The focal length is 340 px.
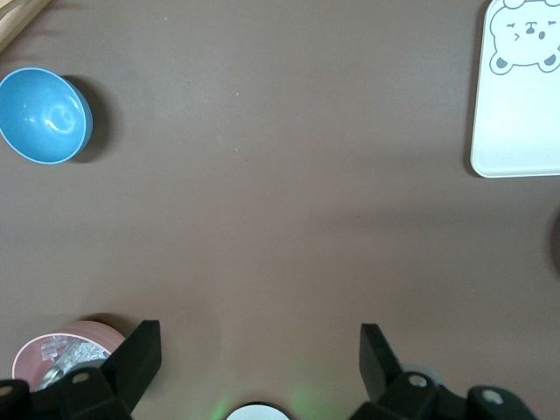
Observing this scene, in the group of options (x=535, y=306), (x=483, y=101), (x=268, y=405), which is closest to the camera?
(x=483, y=101)

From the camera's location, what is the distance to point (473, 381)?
651 mm

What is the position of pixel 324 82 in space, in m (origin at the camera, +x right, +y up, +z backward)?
(0.064, 0.202, -0.520)

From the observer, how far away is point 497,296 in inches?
23.81

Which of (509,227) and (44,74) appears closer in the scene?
(44,74)

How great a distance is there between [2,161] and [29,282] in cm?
22.2

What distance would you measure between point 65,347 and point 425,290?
0.66 m

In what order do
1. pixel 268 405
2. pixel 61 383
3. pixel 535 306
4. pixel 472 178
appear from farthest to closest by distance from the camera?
pixel 268 405 > pixel 535 306 > pixel 472 178 > pixel 61 383

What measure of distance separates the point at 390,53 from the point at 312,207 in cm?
26.5

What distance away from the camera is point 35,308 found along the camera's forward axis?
636 mm

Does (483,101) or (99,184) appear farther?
(99,184)

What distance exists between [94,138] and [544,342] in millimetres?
878

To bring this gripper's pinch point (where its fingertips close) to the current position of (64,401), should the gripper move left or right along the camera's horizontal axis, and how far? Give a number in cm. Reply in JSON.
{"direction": "left", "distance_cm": 5.1}

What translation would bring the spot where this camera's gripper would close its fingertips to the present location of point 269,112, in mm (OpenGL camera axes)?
(-10, 222, -369)

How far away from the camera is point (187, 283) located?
24.17 inches

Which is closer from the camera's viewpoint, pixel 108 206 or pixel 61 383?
pixel 61 383

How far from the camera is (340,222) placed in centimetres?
57.7

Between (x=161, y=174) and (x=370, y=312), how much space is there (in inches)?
17.40

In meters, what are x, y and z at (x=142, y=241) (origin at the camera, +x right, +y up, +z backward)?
(-0.248, -0.049, -0.595)

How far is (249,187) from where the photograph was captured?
22.26 inches

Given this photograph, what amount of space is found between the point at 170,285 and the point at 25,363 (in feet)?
0.92

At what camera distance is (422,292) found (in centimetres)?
60.6

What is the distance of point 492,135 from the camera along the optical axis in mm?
530

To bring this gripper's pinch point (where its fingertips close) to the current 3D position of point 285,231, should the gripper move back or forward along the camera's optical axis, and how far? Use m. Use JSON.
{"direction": "forward", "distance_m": 0.419}

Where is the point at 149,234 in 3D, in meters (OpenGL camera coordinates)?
(-0.233, -0.035, -0.591)

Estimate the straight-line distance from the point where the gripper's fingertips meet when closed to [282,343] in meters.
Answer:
0.51

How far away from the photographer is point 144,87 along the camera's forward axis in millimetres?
529
